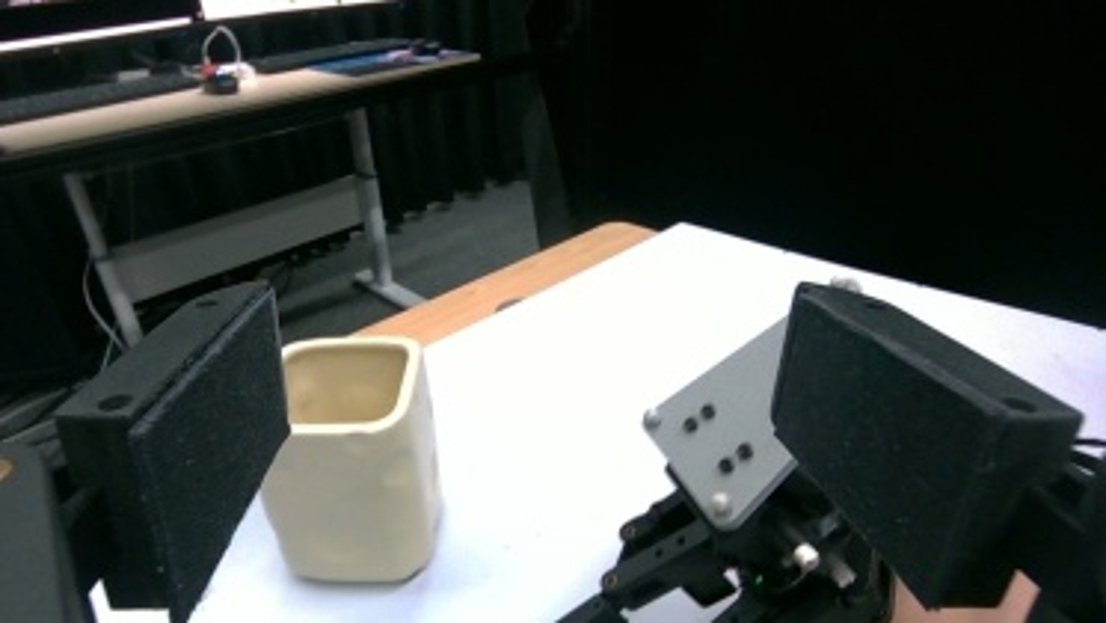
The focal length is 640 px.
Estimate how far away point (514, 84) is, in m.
2.754
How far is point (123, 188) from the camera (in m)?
1.732
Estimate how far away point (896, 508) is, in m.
0.080
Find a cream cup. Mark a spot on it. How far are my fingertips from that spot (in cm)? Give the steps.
Where the fingertips would meet: pixel (545, 384), depth: about 11.2 cm
Cream cup: pixel (351, 449), depth: about 28.4 cm
Ahead = object depth - fingertip depth = 28.4 - 11.2 = 17.2 cm
Right of the fingertips: about -6.9 cm
Down from the fingertips: about 3.9 cm
Straight-line distance = sqrt(ahead^2 + right^2 + down^2) = sqrt(17.2^2 + (-6.9)^2 + 3.9^2) = 18.9 cm
